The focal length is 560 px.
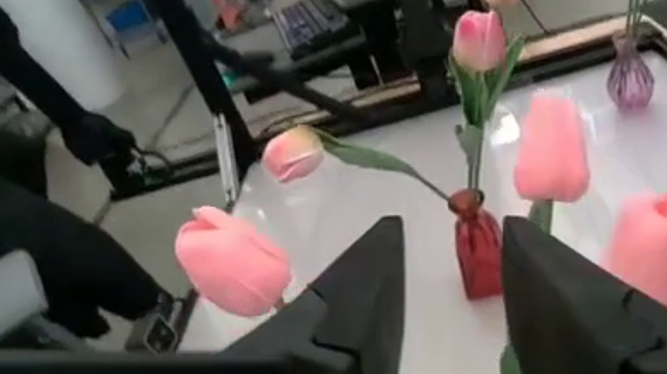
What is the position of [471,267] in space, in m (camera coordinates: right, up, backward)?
(0.141, -0.081, -0.555)

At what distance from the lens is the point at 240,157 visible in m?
1.00

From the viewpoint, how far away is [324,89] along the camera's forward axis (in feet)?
4.05

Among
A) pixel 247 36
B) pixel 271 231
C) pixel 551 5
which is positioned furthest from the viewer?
pixel 551 5

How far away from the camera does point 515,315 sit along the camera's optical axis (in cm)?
9.0

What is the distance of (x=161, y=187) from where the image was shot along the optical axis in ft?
3.56

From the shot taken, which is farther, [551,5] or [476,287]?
[551,5]

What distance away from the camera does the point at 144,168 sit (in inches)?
43.09

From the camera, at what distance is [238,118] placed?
38.63 inches

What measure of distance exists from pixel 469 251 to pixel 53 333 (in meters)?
0.92

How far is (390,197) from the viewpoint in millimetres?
784

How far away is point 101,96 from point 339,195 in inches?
166.08

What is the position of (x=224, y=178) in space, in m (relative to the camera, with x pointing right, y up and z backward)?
(-0.177, 0.016, -0.949)

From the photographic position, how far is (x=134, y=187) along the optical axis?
1.08 m

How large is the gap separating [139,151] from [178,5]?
333 mm

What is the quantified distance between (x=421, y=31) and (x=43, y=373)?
863mm

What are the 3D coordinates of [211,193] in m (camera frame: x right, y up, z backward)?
(-0.209, -0.010, -0.999)

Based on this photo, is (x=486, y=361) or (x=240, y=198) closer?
(x=486, y=361)

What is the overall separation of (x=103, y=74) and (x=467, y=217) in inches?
179.61

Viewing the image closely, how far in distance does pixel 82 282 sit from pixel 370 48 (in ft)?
2.70

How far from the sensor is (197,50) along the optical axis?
0.90 meters

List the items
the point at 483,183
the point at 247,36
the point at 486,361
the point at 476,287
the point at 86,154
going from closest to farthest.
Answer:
1. the point at 486,361
2. the point at 476,287
3. the point at 483,183
4. the point at 86,154
5. the point at 247,36

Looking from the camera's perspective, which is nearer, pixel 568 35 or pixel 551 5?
pixel 568 35
